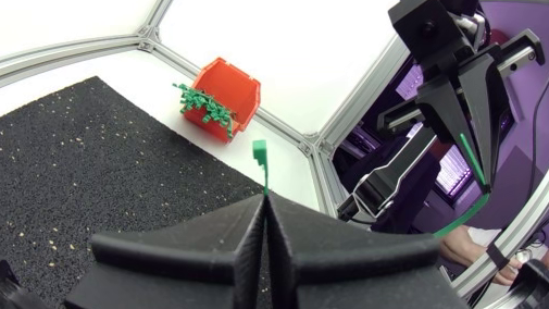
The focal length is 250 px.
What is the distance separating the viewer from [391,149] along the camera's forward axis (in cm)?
104.0

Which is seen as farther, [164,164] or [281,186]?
[281,186]

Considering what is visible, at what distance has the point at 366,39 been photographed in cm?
72.1

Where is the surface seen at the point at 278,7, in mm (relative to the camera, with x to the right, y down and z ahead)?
(17, -458, 673)

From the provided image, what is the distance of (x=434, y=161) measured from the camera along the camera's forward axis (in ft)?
3.520

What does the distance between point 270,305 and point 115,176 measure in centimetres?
25.7

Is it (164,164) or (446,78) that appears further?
(164,164)

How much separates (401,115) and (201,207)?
28.4 centimetres

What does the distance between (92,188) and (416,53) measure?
1.170ft

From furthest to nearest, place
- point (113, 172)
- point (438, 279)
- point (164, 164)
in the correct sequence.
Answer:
point (164, 164) → point (113, 172) → point (438, 279)

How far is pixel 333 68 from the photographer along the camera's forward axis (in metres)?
0.769

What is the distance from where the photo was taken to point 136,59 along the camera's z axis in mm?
591

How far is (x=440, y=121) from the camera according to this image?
0.504ft

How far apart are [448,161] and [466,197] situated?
61.6cm

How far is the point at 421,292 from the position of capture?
1.29 inches

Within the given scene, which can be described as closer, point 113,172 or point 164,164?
point 113,172

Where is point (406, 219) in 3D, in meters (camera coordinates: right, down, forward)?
(0.688, 0.350, 1.135)

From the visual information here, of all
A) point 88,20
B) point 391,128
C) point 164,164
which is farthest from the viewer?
point 88,20

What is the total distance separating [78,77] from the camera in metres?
0.365

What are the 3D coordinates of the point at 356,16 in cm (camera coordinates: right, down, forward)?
(27.3, -44.3, 68.5)

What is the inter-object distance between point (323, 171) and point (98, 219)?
59.4 cm

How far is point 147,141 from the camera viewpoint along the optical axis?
14.41 inches

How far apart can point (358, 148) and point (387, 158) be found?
52.6cm
